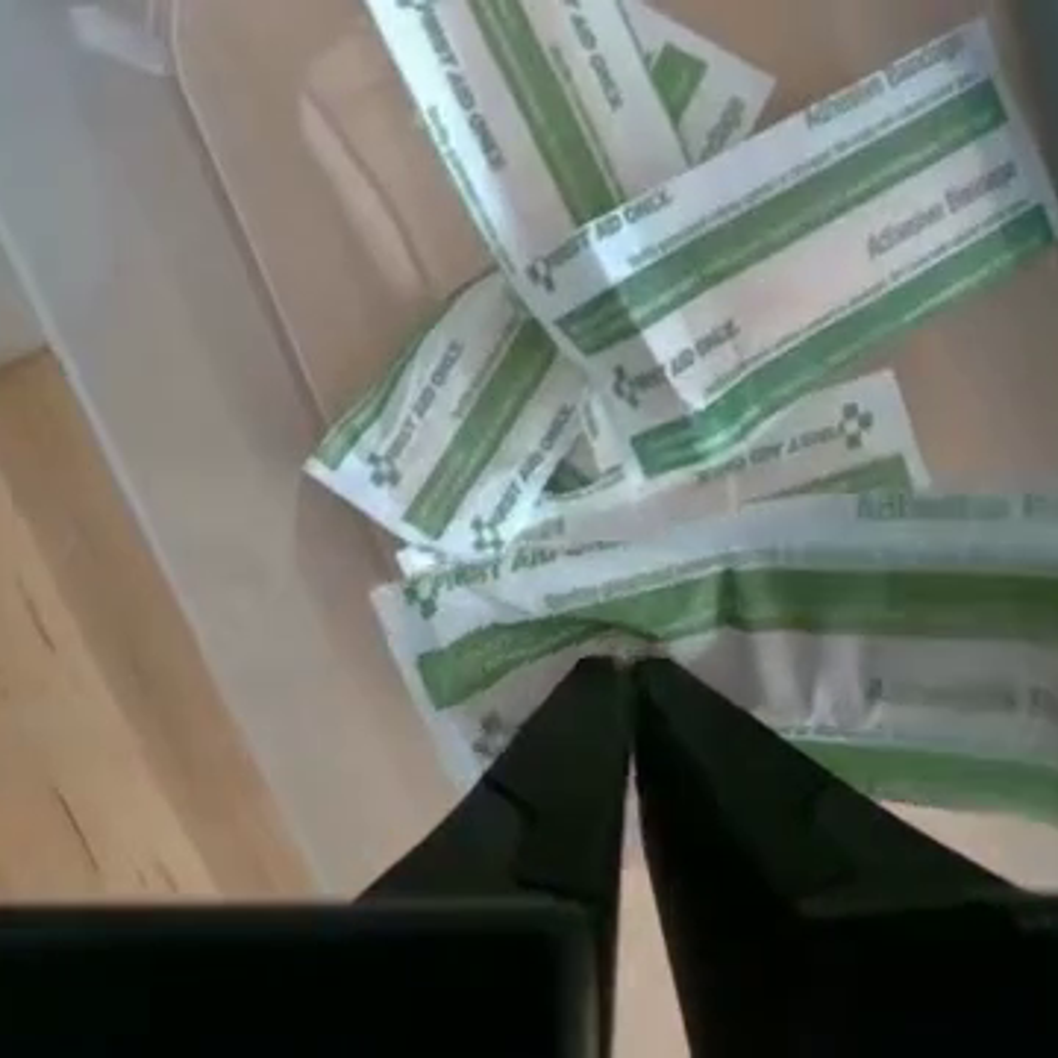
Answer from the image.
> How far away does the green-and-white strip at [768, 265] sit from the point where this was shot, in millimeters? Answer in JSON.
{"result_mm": 138}
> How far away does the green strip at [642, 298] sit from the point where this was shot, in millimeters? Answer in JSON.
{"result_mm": 134}
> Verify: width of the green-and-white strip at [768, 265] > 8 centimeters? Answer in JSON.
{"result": false}
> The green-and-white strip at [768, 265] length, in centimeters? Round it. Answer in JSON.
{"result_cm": 7}
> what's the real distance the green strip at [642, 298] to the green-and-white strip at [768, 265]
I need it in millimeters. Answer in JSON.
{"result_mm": 20}
